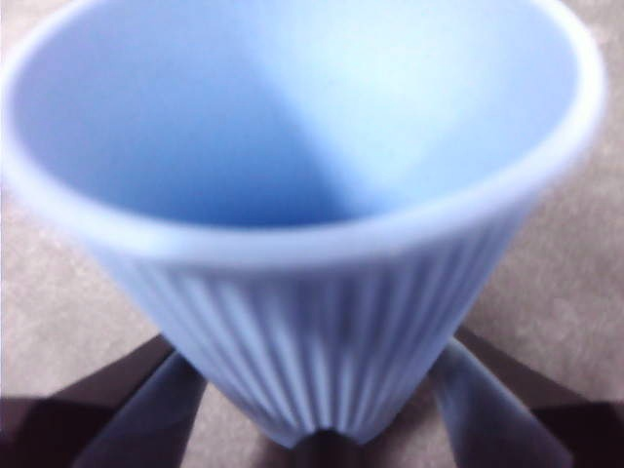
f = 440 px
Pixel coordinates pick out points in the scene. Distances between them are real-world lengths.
distance from the spot at pixel (577, 349) to the spot at pixel (575, 423) is roughly 84 mm
distance from the spot at pixel (277, 198) to the spot at pixel (228, 447) is roughly 86 mm
distance from the spot at pixel (600, 31) to the spot at pixel (220, 387) is roughly 260 mm
Looking through the camera, the spot at pixel (277, 198) is about 112 mm away.
In camera coordinates, the spot at pixel (577, 349) has a depth of 139 mm.
